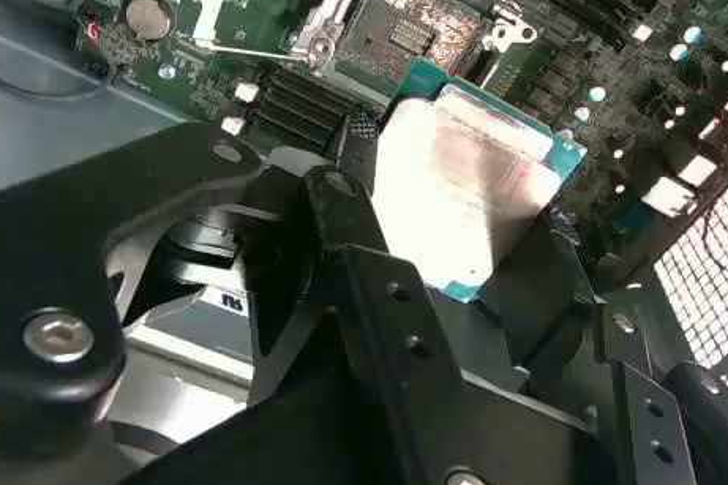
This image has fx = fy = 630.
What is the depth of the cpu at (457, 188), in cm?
14.7
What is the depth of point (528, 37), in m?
0.30
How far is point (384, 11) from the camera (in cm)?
28.6
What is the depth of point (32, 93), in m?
0.28
